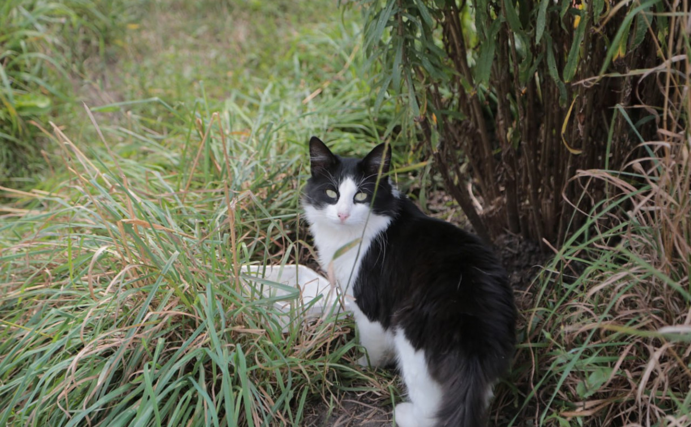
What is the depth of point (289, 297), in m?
1.849
